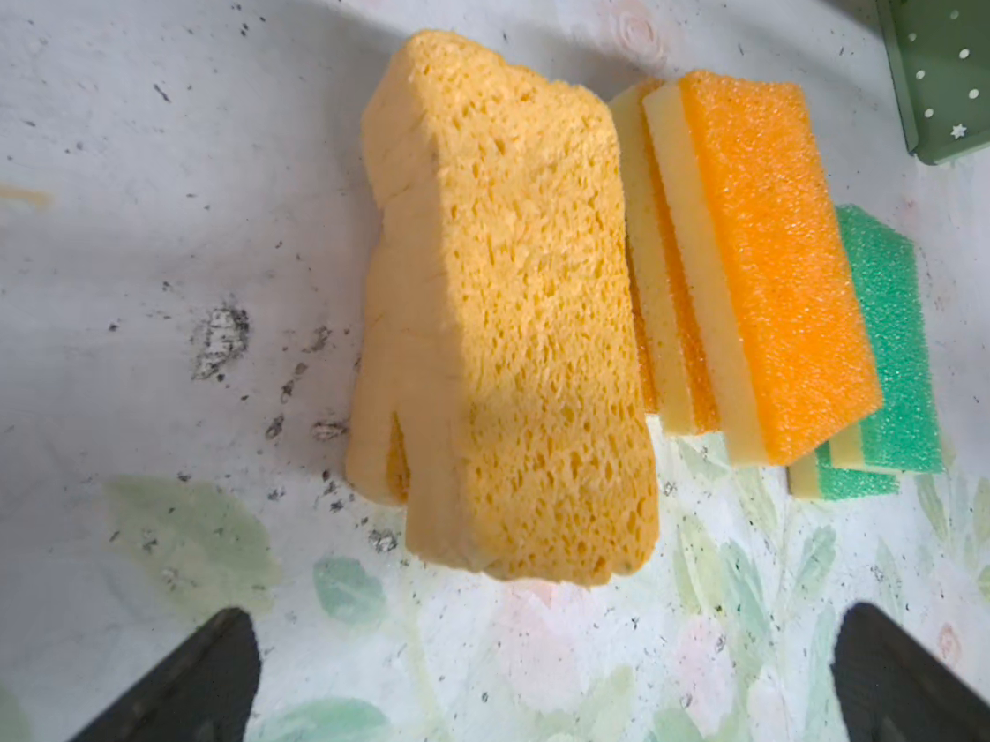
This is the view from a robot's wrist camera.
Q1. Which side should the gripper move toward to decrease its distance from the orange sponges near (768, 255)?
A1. Right.

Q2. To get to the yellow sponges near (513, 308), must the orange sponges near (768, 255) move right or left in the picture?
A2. Left.

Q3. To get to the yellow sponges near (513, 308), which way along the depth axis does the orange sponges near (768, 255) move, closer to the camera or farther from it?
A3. Closer.

